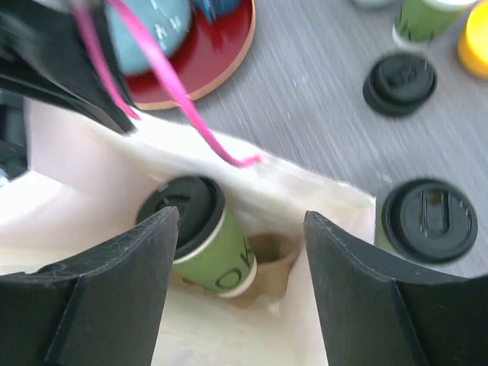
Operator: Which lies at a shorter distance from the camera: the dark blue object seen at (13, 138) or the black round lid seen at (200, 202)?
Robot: the black round lid
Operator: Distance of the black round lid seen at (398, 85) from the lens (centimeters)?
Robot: 39.6 cm
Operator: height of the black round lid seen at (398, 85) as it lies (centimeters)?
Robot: 4.6 cm
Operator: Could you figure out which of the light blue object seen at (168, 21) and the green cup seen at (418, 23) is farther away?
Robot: the light blue object
